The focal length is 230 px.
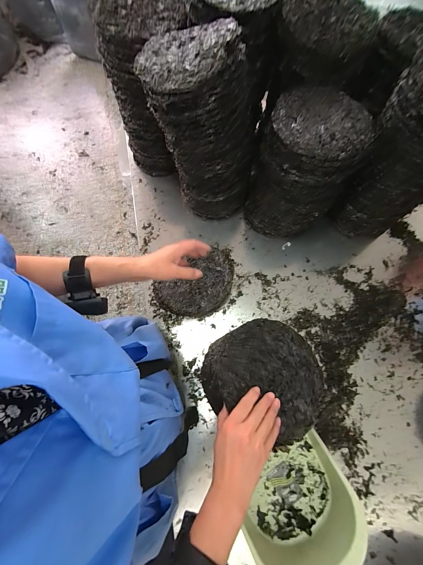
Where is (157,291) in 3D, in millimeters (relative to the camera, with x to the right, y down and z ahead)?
(-144, 25, 617)

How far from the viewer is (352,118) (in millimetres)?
460

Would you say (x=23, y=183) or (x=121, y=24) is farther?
(x=23, y=183)

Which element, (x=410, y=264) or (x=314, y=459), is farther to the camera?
(x=410, y=264)

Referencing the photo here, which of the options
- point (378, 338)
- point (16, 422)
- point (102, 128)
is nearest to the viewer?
point (16, 422)

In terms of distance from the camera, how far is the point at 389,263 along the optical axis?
64.8 centimetres

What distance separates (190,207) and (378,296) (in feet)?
1.97

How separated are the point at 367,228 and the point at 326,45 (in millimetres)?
417

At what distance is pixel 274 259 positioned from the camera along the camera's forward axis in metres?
0.67

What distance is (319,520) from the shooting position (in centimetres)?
45.6

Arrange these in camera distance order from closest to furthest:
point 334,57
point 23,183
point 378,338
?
point 334,57
point 378,338
point 23,183

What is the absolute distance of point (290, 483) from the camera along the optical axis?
0.48 metres

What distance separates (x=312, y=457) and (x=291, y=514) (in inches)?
4.40

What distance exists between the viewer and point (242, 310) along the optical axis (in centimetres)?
62.0

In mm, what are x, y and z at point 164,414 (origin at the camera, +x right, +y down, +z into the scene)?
(-68, 190, 330)

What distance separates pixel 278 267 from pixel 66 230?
1.70 metres

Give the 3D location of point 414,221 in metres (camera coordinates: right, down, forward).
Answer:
(0.615, -0.186, 0.692)

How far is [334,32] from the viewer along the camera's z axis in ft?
1.54

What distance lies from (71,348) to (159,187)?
0.70 meters

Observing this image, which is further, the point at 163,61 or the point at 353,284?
the point at 353,284

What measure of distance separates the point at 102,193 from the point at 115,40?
58.28 inches

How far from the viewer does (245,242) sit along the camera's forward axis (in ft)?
2.30

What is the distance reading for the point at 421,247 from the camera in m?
0.67
